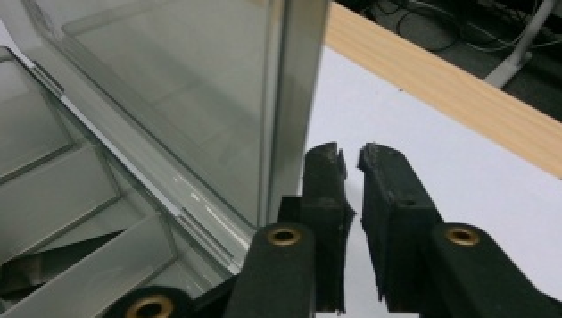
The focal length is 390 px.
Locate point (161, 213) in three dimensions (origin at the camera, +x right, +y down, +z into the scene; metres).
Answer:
(-0.048, 0.022, 0.162)

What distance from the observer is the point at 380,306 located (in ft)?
0.595

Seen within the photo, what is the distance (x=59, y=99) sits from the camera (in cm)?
19.9

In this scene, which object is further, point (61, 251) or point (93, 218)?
point (93, 218)

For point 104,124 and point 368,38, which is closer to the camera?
point 104,124

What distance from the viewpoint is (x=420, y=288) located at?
0.077m

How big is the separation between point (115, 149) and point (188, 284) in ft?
0.230

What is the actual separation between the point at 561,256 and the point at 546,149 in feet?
0.394

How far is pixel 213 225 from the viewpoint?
161mm

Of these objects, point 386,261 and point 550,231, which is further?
point 550,231

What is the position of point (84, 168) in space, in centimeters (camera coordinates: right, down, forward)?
(-8.9, 0.4, 18.6)

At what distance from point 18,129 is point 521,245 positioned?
0.274 meters

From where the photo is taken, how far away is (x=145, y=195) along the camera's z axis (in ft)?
0.565

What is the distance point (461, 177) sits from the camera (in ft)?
0.770

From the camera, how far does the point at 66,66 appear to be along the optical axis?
225 millimetres

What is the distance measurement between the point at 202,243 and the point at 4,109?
123 mm

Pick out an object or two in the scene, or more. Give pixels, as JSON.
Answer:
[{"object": "lid", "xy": [209, 47]}]

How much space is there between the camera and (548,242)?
207 millimetres
